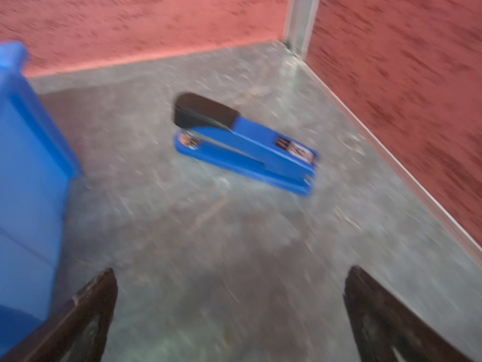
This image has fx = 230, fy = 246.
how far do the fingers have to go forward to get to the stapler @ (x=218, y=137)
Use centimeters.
14.2 cm

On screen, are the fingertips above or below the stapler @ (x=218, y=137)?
Below

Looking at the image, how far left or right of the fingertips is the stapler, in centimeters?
Left 1.0 cm

